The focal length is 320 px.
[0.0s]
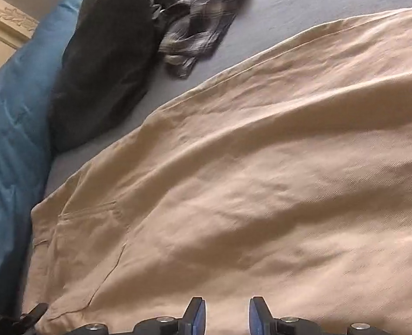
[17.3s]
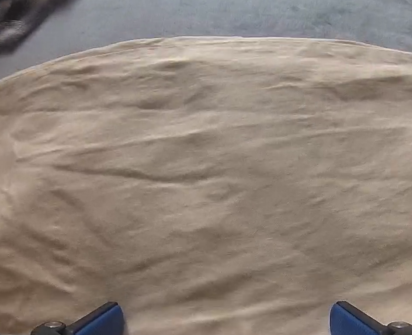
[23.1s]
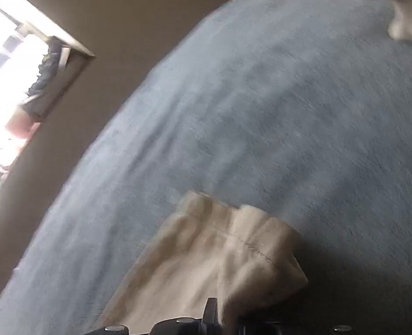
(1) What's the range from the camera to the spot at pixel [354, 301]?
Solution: Estimated at 13.1 centimeters.
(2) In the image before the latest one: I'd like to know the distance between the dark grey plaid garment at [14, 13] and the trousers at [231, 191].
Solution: Best guess: 32.9 centimeters.
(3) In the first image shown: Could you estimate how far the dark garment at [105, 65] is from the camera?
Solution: Maybe 44.9 centimeters.
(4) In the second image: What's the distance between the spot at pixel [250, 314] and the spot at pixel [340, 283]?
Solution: Best guess: 4.8 centimeters.
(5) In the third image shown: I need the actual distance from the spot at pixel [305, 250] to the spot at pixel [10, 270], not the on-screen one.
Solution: My estimate is 153.4 centimeters.
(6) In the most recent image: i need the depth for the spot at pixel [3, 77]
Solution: About 167.1 centimeters.
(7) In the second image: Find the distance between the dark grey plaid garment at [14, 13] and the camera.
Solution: 29.6 centimeters.
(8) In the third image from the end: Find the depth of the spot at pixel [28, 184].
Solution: Close to 51.2 centimeters.
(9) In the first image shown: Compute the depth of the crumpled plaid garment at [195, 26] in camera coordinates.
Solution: It's 40.0 centimeters away.
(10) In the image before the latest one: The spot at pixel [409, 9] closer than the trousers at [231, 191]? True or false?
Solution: false
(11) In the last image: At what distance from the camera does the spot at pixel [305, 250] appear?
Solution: Estimated at 17.0 centimeters.
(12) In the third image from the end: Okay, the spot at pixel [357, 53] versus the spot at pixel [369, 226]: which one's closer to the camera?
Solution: The closer one is the spot at pixel [369, 226].
